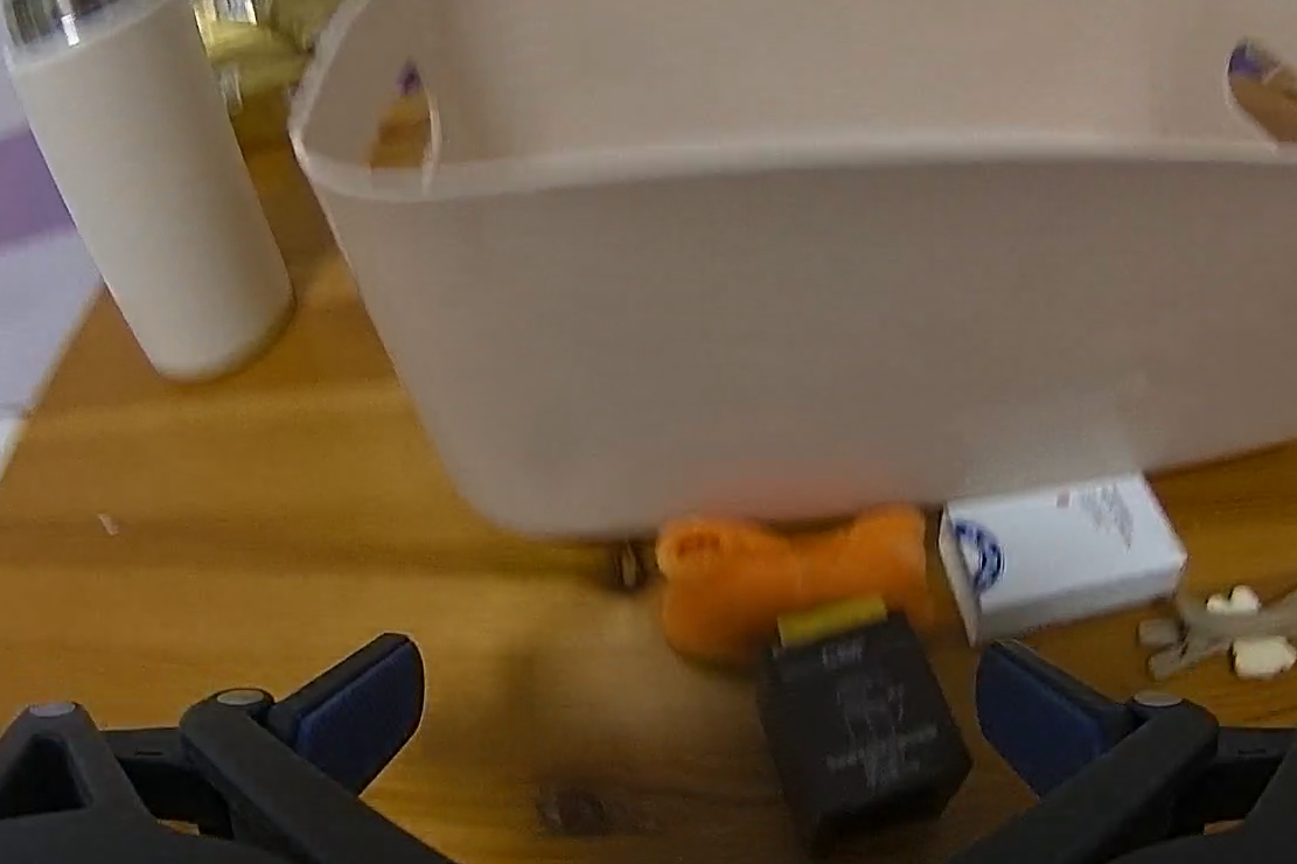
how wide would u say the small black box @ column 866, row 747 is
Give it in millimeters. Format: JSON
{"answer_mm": 35}
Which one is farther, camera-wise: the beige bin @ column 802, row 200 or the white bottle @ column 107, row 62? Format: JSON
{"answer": "white bottle"}
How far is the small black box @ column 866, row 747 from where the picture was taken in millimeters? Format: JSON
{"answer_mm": 153}
